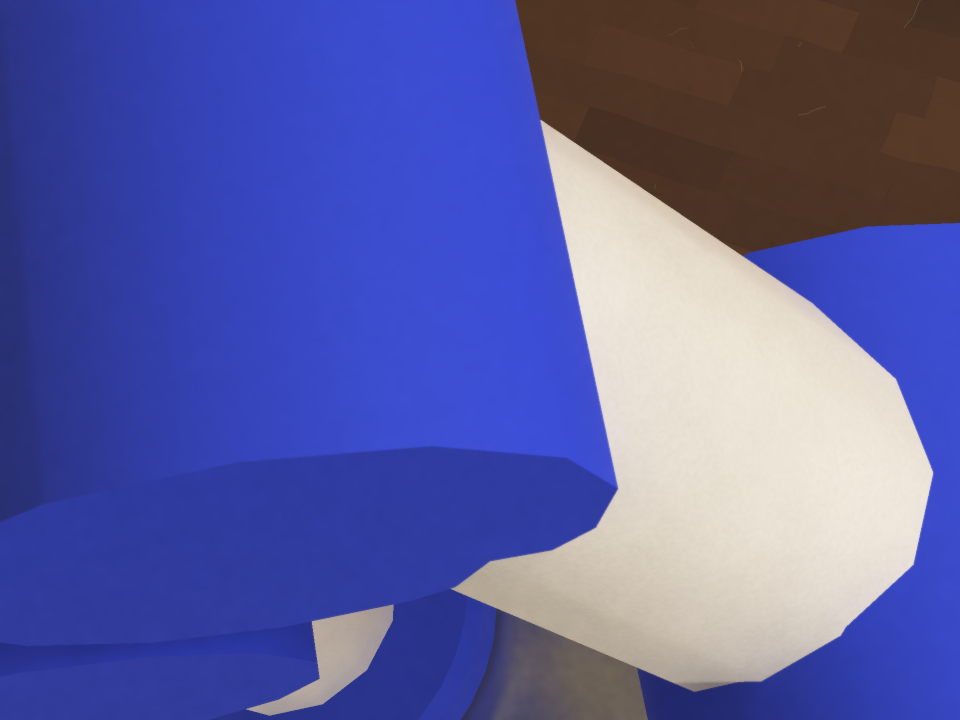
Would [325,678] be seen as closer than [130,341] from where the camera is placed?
No

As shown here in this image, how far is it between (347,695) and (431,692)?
23mm

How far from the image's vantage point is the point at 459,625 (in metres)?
0.427

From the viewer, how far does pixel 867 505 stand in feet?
0.772

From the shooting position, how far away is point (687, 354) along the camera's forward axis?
0.213 m

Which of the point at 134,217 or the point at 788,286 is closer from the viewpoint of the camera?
the point at 134,217

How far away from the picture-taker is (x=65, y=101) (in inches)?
6.50

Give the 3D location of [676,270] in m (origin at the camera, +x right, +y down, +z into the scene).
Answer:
(0.027, -0.013, 0.217)

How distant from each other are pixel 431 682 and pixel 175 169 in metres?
0.285

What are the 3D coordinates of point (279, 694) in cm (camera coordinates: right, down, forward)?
(-3.8, 6.4, 29.6)

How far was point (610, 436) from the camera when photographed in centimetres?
20.6

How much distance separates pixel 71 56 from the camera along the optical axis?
167 mm

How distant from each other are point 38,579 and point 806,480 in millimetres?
110

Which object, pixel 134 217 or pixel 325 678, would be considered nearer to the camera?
pixel 134 217

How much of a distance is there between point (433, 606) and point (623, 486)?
0.227 meters

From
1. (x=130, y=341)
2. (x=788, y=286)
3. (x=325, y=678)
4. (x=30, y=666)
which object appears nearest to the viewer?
(x=130, y=341)

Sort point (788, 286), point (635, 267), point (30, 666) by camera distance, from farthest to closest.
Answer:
point (788, 286) > point (30, 666) > point (635, 267)

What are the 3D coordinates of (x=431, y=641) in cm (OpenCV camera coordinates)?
(-1.3, 7.7, 42.7)

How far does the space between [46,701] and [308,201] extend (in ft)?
0.433

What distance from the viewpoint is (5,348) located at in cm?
15.9

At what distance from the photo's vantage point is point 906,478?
241mm

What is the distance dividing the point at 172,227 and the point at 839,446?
116 mm

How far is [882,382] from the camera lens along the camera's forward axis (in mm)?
247
